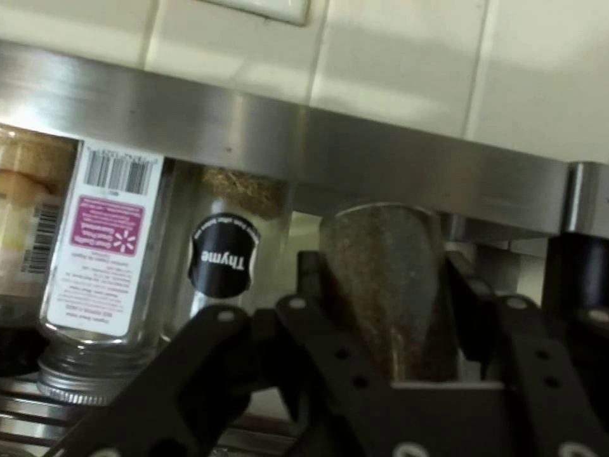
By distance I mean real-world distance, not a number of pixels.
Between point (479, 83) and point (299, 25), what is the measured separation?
9.7 centimetres

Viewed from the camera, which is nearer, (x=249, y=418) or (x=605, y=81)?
(x=249, y=418)

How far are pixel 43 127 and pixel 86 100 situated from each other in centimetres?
1.5

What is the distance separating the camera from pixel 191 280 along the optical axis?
0.17 metres

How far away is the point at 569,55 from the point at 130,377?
26.4 cm

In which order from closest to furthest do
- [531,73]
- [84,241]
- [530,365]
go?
1. [530,365]
2. [84,241]
3. [531,73]

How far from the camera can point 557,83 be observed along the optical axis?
9.75 inches

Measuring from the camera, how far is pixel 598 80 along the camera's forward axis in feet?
0.82

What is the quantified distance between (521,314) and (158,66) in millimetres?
191

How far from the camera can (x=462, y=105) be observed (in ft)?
0.79

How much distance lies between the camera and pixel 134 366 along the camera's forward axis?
0.18 meters

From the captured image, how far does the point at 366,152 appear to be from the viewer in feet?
0.48

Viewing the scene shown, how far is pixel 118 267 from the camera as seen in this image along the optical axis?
16.8 cm

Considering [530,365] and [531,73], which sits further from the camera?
[531,73]

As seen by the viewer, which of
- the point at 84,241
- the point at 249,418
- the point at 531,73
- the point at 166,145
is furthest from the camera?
the point at 531,73

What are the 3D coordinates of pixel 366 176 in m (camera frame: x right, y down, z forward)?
(0.020, -0.016, 0.147)

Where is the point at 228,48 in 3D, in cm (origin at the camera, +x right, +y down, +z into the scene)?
(-3.7, -8.8, 22.7)

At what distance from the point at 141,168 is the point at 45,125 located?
1.51 inches

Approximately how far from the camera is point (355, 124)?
147 millimetres

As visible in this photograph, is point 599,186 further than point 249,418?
No

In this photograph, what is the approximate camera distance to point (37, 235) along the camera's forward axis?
0.17m

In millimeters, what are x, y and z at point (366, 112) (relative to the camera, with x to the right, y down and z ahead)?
(31, -58, 234)
